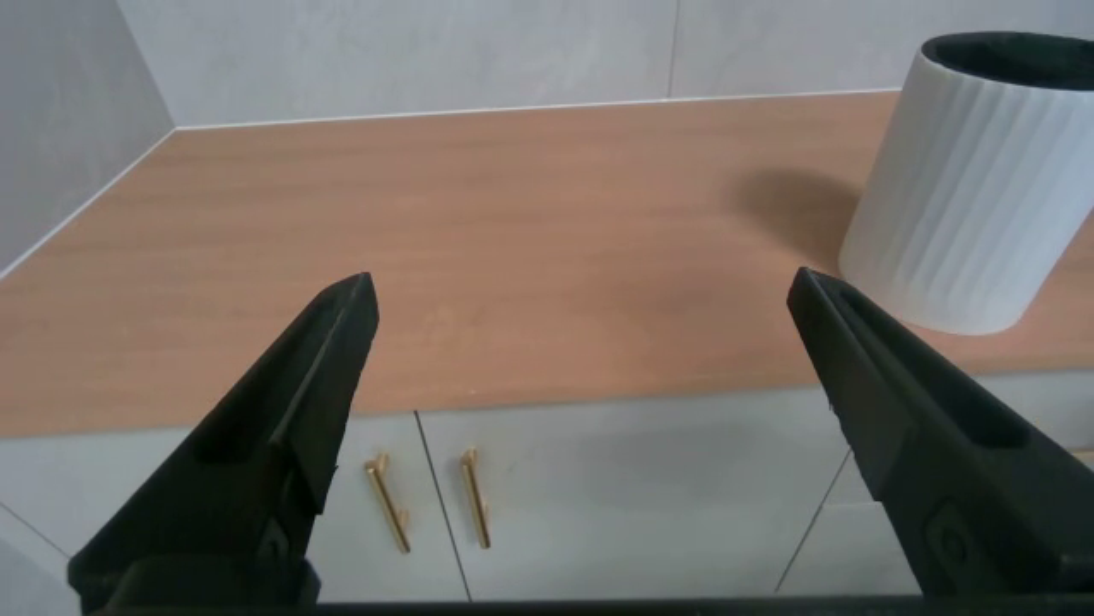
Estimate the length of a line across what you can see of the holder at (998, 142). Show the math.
True size ≈ 24.0 cm
Endpoints: (929, 327), (1040, 34)
Apparent size = √((1040 − 929)² + (327 − 34)²) = 313 px
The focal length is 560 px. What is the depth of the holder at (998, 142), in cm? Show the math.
Distance from the camera = focal length × true size / apparent size = 560 × 24.0 / 313 = 42.9 cm
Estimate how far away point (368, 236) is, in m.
0.595
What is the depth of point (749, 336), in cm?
45.7
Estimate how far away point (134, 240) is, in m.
0.600
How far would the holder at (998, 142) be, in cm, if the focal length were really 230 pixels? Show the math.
Distance from the camera = focal length × true size / apparent size = 230 × 24.0 / 313 = 17.6 cm
